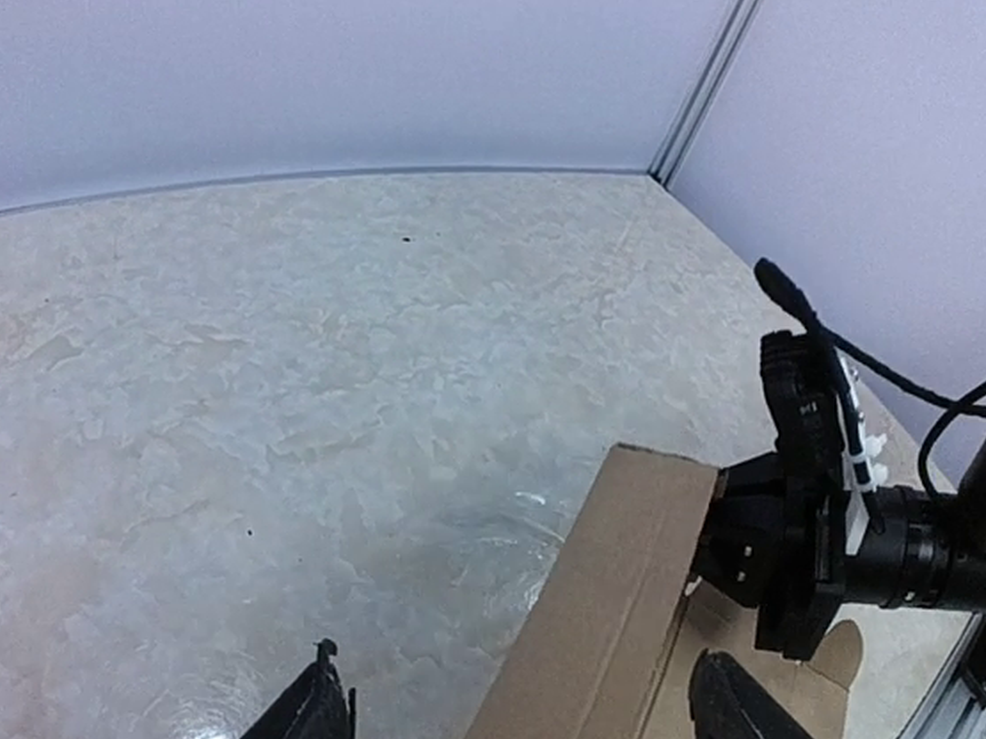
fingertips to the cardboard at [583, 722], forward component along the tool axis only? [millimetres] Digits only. 44
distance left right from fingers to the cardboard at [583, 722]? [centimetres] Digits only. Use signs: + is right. 2.1
